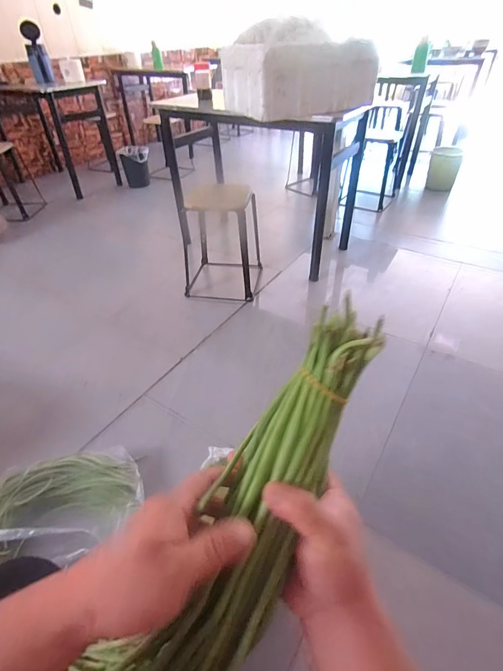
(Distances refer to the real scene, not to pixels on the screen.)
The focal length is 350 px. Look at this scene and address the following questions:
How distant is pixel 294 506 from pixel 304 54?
1.423 meters

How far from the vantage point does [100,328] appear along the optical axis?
58.81 inches

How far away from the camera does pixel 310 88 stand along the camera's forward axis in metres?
1.276

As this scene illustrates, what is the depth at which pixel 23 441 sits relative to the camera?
125.4 cm

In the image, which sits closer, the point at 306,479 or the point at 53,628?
the point at 53,628

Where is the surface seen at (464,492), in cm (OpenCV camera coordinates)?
(61.8, 45.5, 102.6)

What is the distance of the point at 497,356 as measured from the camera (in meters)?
1.386

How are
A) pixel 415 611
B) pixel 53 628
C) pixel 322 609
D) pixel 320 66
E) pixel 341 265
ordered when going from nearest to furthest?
pixel 53 628 → pixel 322 609 → pixel 415 611 → pixel 320 66 → pixel 341 265

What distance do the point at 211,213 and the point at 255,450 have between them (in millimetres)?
2215

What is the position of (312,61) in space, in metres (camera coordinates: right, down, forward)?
(0.210, -0.938, 1.214)

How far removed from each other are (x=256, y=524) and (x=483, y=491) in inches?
41.00

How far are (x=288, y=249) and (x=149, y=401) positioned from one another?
4.242ft

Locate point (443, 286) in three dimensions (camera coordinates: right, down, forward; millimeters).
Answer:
(979, -248, 1804)

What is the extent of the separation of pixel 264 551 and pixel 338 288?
197.8cm

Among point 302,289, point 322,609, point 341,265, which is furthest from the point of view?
point 341,265

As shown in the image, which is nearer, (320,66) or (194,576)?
(194,576)

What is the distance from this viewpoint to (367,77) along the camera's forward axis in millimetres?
1312

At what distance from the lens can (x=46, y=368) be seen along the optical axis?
4.497 feet

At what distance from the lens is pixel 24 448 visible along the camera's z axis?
4.071 feet

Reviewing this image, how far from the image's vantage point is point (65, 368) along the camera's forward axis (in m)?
1.379

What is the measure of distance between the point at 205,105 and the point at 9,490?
181.7 cm

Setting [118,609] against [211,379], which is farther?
[211,379]

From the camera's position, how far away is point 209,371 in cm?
137.0
